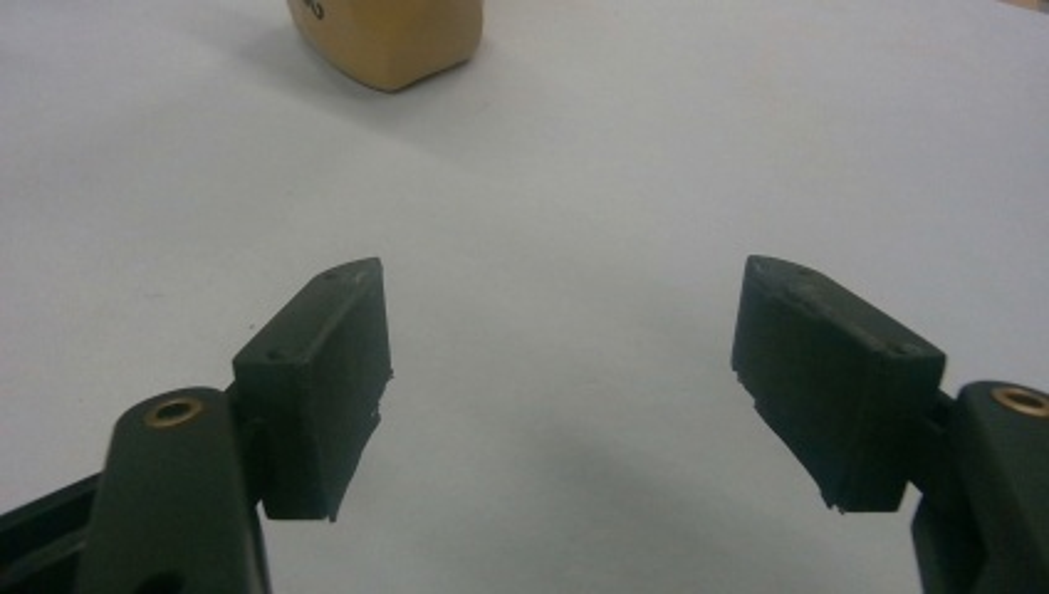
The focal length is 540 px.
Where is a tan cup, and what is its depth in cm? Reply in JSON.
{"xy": [387, 38], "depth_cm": 19.3}
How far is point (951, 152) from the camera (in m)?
0.219
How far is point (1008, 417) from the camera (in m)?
0.064
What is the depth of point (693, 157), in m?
0.204
